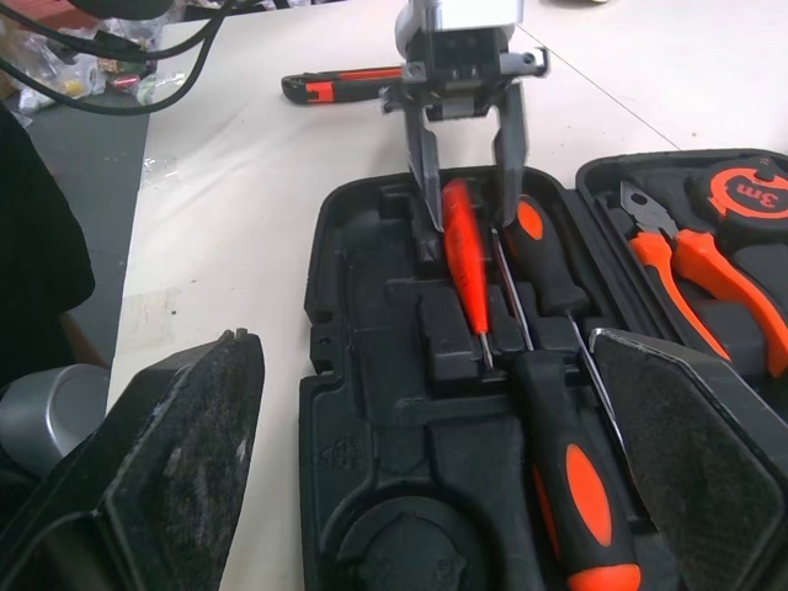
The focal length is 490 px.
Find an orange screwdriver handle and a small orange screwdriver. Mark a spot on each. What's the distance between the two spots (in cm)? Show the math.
Orange screwdriver handle: at (653, 249), depth ≈ 24.1 cm
Small orange screwdriver: at (461, 228), depth ≈ 25.7 cm
Offset across the image ≈ 9.6 cm
Depth offset = 25.7 - 24.1 = 1.6 cm
Total distance = √(offset across the image² + depth offset²) = √(9.6² + 1.6²) = 9.7 cm
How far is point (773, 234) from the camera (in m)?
0.245
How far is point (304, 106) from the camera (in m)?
0.428
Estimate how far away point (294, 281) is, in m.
0.277
